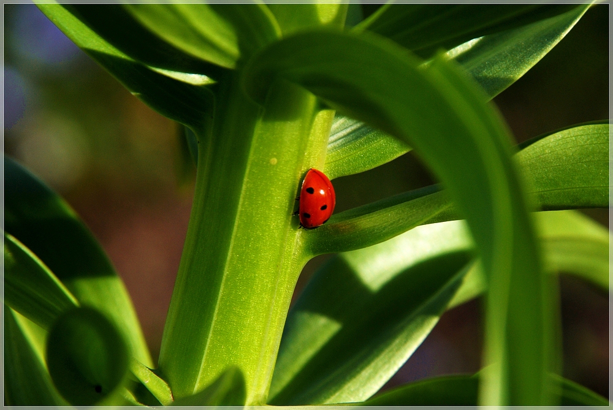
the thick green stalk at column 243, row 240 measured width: 15 millimetres
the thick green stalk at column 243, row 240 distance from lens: 87 millimetres
